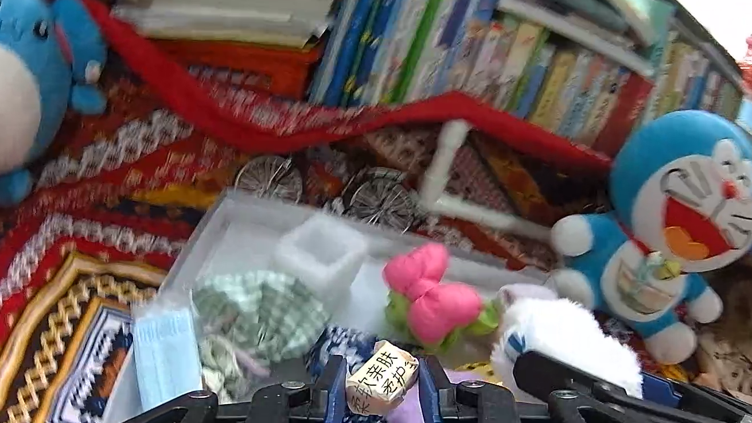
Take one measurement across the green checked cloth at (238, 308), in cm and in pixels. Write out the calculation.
Actual size ~ 6.3 cm
Edge pixels: (214, 275), (279, 362)
Size in pixels = sqrt((279 - 214)**2 + (362 - 275)**2) = 109 px
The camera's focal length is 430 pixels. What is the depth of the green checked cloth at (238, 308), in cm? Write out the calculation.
Depth = focal length * actual size / size in pixels = 430 * 6.3 / 109 = 24.9 cm
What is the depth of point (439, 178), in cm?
43.3
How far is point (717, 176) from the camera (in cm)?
27.6
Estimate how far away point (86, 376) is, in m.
0.21
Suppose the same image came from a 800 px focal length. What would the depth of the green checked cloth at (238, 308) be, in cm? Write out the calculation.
Depth = focal length * actual size / size in pixels = 800 * 6.3 / 109 = 46.2 cm
